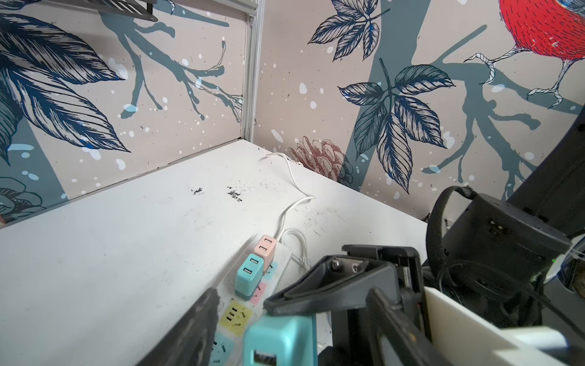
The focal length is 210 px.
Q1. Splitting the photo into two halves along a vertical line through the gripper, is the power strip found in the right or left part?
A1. left

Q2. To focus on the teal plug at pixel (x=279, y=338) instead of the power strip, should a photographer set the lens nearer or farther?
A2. nearer

